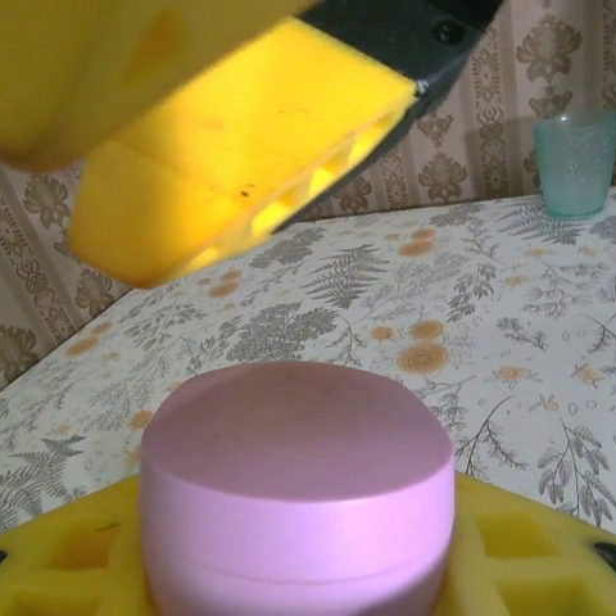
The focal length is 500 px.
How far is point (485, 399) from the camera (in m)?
0.336
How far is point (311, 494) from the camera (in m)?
0.046
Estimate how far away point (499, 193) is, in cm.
69.0
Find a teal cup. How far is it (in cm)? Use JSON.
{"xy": [576, 161], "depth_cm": 49.9}
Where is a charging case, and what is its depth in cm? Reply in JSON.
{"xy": [298, 475], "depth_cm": 4.9}
